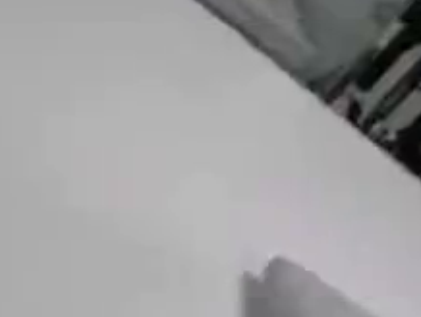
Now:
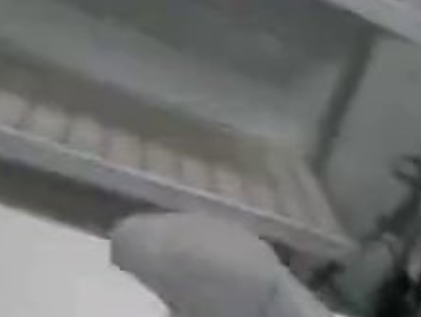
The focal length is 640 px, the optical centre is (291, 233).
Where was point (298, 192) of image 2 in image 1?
out of view
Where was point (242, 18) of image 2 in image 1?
out of view
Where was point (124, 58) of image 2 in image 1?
out of view
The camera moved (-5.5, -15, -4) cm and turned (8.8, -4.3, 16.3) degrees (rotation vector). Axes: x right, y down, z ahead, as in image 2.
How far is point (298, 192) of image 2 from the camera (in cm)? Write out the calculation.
In image 1: out of view, so can't triangulate
Depth ≈ 118.3 cm
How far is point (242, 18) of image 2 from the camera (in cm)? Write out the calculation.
In image 1: out of view, so can't triangulate
Depth ≈ 122.7 cm
